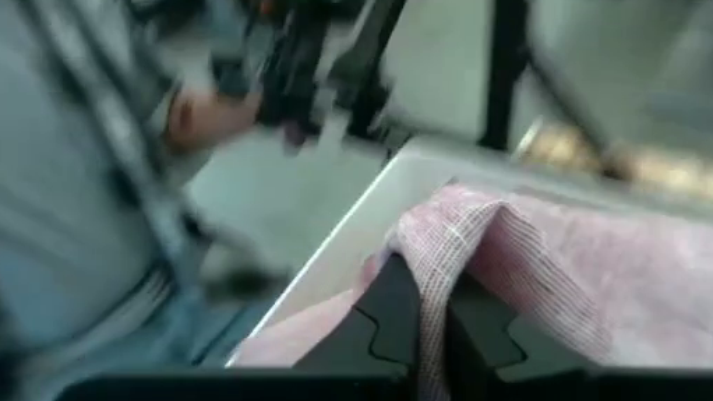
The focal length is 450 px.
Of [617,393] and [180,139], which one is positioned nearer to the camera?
[617,393]

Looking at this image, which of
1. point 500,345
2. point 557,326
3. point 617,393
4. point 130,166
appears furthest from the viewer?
point 130,166

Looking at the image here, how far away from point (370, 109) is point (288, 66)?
0.17 m

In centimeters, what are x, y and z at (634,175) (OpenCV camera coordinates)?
(36.5, -3.3, 57.5)

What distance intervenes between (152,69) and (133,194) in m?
0.16

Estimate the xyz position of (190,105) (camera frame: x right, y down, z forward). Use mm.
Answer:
(-206, -118, 574)

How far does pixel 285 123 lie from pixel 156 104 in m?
0.15

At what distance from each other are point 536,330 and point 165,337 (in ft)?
1.68

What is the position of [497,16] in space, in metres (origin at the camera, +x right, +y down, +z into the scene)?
(0.164, -0.214, 0.522)

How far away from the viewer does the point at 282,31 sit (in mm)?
549

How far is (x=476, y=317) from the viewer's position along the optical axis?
7.2cm

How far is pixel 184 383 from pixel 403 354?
3.5 cm

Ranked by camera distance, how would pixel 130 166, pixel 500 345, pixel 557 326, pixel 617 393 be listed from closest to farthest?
pixel 617 393 < pixel 500 345 < pixel 557 326 < pixel 130 166

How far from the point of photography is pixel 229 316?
0.53 m

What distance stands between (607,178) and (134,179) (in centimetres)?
55.7

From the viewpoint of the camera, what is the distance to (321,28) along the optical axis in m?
0.58

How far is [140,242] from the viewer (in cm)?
49.3

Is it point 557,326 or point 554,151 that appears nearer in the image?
point 557,326

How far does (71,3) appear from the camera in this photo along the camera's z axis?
0.42 m

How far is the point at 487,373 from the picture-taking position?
6.0 centimetres

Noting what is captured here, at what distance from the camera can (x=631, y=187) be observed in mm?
566

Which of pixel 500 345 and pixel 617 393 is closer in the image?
pixel 617 393

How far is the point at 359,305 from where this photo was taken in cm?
7.8
